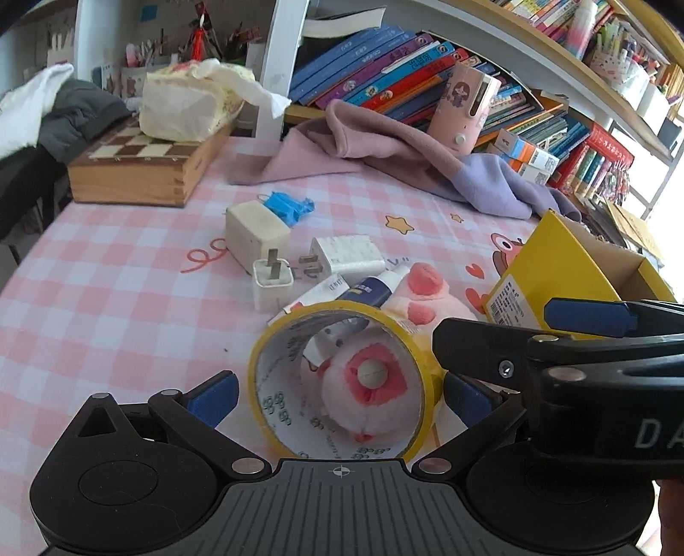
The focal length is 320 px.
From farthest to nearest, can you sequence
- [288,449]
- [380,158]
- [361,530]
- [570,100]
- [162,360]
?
[570,100] > [380,158] > [162,360] > [288,449] > [361,530]

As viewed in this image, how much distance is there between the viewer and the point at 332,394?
0.15 meters

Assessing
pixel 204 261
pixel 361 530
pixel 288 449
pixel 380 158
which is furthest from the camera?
pixel 380 158

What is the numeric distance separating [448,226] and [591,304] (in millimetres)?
272

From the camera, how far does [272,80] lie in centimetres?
37.8

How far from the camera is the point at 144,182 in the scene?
10.16 inches

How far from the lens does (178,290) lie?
0.22 m

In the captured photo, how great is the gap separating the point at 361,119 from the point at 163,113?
0.26 meters

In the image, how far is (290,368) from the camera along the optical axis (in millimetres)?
159

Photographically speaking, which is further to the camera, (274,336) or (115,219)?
(115,219)

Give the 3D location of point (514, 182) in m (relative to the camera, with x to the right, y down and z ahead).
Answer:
(0.283, -0.187, 0.452)

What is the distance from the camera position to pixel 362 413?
14.4 cm

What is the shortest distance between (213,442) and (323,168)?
37.3 cm

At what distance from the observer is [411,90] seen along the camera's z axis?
1.547ft

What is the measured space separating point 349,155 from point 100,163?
29.3cm

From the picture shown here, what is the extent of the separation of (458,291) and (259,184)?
0.25 m

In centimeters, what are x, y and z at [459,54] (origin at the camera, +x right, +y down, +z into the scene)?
(20.5, -42.6, 41.8)

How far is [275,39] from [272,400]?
451mm

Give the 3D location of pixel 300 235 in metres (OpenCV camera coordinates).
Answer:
(-0.041, -0.057, 0.300)

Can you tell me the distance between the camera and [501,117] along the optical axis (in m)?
0.49

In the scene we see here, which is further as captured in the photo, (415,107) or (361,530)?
(415,107)

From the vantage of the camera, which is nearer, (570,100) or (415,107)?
(415,107)

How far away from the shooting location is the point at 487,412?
0.10 metres
